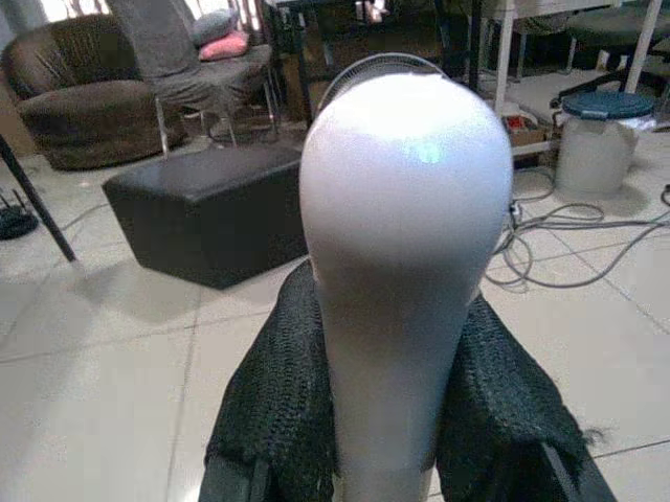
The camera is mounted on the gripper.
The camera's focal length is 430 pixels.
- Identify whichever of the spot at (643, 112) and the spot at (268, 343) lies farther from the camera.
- Measured from the camera, the farther of the spot at (643, 112) and the spot at (268, 343) is the spot at (643, 112).
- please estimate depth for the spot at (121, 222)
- The distance from the camera to the spot at (121, 222) comes out to 117.9 centimetres.
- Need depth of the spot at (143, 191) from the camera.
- From the lens, the spot at (143, 191) is about 105.2 centimetres away.
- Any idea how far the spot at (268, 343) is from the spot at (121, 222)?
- A straight line from the spot at (268, 343) to the spot at (121, 222) would be 126.5 centimetres long.
